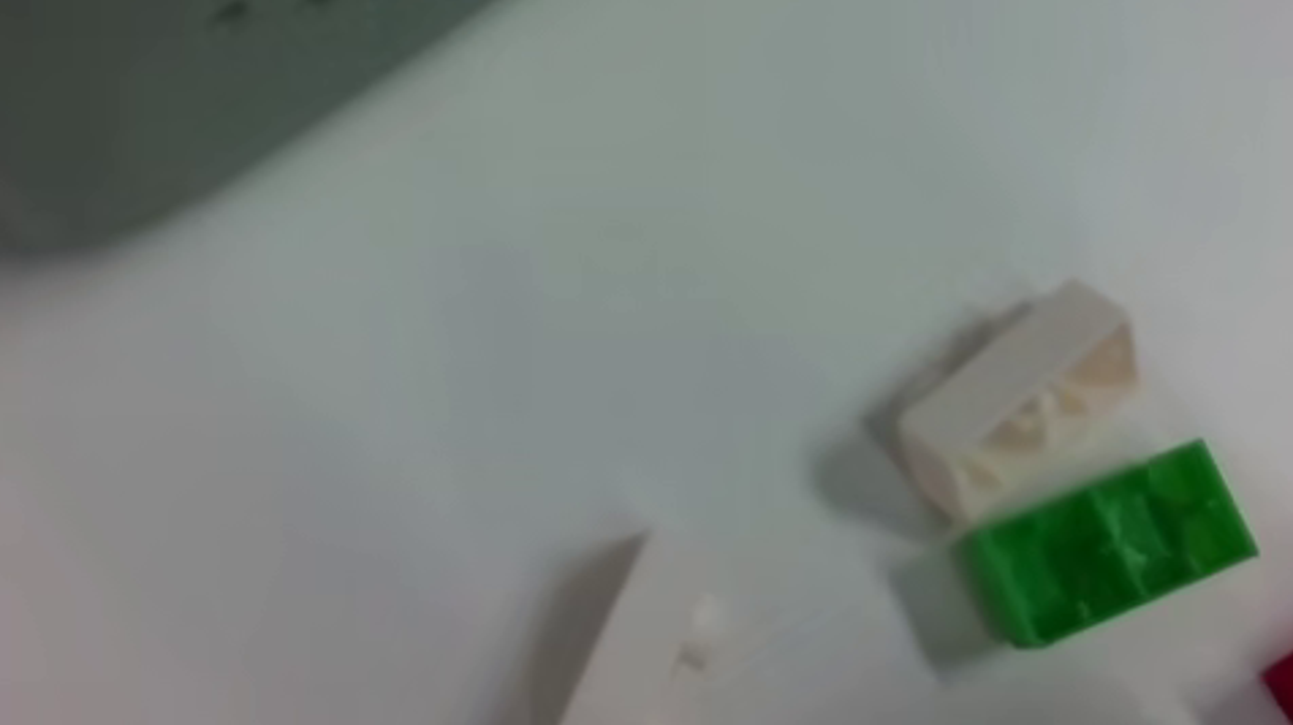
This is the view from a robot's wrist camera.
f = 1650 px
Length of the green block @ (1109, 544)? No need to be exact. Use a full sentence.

Measured along its longest side, the green block @ (1109, 544) is about 3 centimeters.

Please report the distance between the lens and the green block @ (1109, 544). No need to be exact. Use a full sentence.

The green block @ (1109, 544) sits 21 centimeters from the camera.

